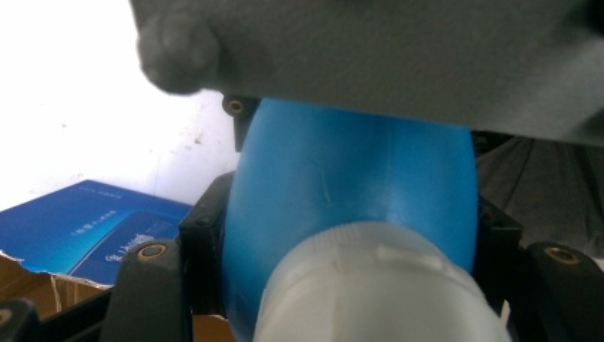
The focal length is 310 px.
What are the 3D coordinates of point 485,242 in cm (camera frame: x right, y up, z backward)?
(4.4, -1.7, -7.5)

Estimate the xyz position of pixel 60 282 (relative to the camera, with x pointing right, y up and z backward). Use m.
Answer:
(-0.177, -0.082, -0.225)

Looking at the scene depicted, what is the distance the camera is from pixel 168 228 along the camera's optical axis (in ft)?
1.028

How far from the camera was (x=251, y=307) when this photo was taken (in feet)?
0.235

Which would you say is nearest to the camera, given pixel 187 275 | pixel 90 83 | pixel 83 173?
pixel 187 275

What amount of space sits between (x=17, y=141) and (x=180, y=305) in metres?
0.442

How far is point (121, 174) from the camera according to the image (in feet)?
1.210

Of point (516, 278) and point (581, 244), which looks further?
point (581, 244)

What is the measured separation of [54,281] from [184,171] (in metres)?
0.170

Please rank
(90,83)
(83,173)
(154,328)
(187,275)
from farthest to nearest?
(83,173) > (90,83) > (187,275) > (154,328)

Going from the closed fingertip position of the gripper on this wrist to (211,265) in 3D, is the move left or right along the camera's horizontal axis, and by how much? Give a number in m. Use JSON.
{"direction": "left", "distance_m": 0.032}

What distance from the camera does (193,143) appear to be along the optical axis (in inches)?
13.99

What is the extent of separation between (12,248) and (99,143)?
0.159m

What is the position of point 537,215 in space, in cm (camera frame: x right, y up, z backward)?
(29.4, -5.5, -38.3)

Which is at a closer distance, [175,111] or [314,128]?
[314,128]

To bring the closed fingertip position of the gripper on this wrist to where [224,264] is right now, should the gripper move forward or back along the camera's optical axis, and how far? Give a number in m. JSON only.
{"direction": "back", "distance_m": 0.036}

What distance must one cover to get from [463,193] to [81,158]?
420mm

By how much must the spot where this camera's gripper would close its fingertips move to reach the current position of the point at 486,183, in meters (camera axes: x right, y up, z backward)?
(0.232, -0.008, -0.290)

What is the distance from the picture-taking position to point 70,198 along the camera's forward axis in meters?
0.319

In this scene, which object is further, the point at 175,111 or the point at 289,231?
the point at 175,111

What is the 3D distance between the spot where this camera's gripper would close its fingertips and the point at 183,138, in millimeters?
285

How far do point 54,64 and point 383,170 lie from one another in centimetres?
41.2

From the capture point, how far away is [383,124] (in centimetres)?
6.7

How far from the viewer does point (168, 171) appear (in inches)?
14.42

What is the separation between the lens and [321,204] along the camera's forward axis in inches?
2.62

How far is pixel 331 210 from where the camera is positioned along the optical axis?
0.066m

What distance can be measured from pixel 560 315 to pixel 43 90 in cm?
45.9
